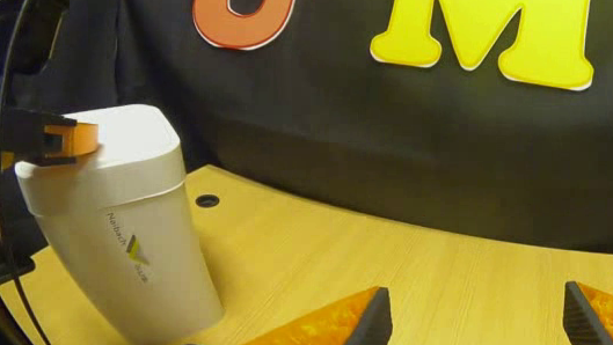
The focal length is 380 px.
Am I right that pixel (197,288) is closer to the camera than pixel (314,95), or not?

yes

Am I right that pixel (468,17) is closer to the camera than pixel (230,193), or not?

yes

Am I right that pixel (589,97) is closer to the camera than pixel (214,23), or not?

yes

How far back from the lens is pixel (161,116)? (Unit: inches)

around 17.6 inches

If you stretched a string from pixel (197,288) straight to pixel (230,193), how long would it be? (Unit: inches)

around 14.8 inches

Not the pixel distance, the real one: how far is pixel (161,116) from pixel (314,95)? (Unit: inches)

around 12.0 inches

